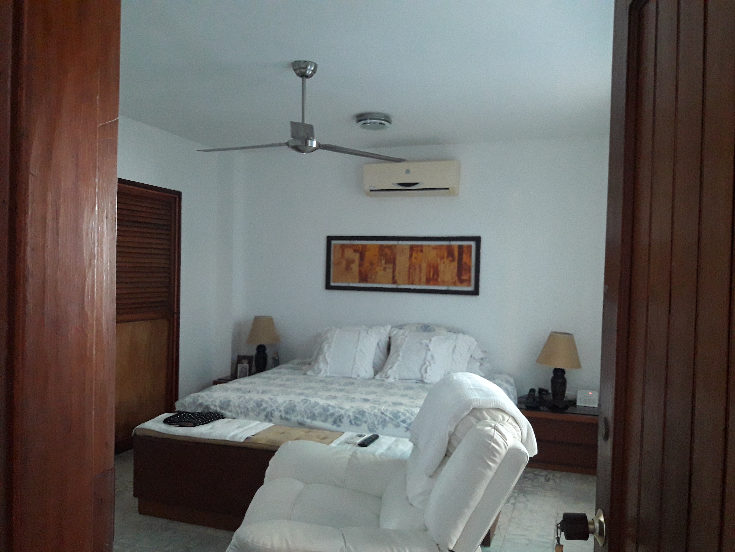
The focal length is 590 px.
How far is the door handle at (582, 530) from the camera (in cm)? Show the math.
Opposite edges: (556, 531), (605, 531)
True size ~ 9.0 cm
Apparent size = 605 - 556 = 49 px
Depth = focal length * true size / apparent size = 590 * 9.0 / 49 = 108.4 cm
